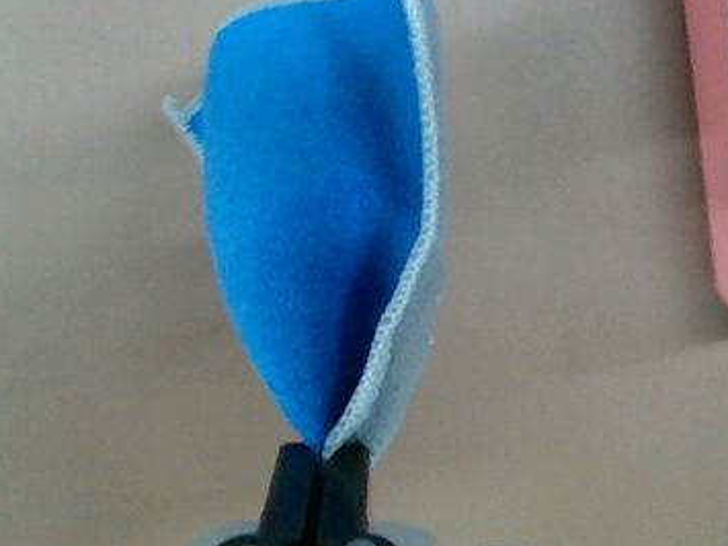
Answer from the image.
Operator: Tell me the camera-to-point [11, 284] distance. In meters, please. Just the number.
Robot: 0.590
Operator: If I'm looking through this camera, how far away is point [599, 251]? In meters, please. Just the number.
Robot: 0.566
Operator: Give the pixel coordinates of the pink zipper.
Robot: pink zipper not visible
